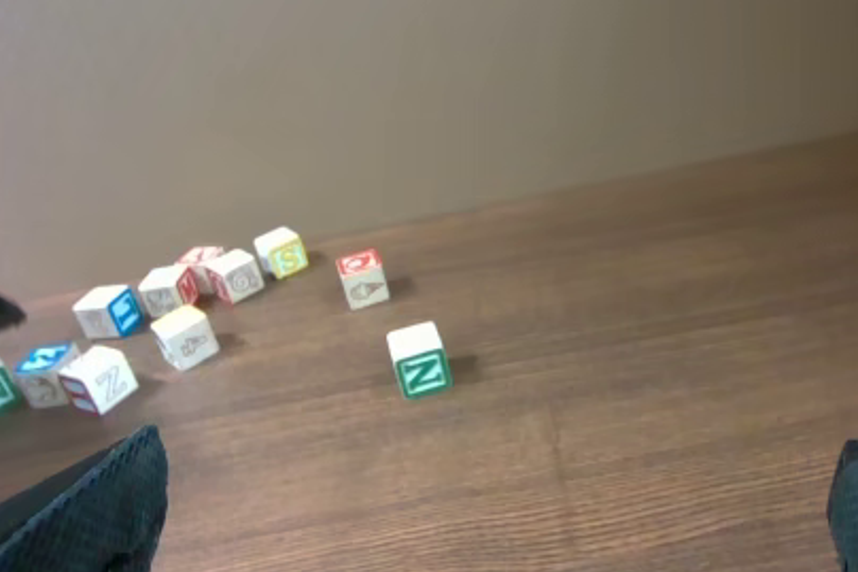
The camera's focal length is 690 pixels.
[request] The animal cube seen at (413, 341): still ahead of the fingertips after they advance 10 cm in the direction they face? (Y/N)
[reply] Y
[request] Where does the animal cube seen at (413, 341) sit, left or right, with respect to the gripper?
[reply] left
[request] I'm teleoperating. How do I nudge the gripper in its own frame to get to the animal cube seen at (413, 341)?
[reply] 5.2 cm to the left / 16.4 cm down / 27.0 cm forward
